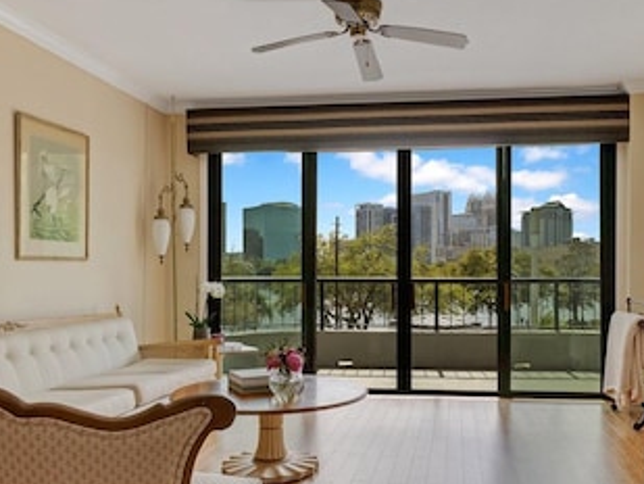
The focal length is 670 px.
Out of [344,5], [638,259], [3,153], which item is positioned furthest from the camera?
[638,259]

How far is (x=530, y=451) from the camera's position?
390cm

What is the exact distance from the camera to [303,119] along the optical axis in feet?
18.8

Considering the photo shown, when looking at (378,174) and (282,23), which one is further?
(378,174)

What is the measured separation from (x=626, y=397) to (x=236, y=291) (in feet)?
11.0

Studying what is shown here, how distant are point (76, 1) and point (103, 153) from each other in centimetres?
148

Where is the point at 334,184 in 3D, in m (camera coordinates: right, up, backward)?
(0.12, 0.50, -5.96)

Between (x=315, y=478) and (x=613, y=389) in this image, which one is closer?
(x=315, y=478)

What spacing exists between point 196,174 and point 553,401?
12.0 ft

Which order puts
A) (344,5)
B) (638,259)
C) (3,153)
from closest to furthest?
(344,5), (3,153), (638,259)

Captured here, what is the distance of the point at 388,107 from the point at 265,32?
1629mm

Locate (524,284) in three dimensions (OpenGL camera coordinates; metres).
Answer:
(1.73, -0.37, -5.59)

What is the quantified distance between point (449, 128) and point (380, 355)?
2.04 metres

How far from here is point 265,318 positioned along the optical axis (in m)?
6.05

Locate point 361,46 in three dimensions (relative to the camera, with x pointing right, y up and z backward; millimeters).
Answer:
(221, 1038, -3658)

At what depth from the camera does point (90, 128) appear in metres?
4.99

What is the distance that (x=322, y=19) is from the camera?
4038mm

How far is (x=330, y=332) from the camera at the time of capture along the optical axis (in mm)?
5959

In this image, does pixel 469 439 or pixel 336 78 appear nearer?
pixel 469 439

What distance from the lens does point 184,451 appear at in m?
1.58

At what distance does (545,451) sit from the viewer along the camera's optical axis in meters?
3.90

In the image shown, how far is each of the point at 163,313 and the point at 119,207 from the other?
3.54ft

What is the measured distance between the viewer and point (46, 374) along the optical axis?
12.6ft
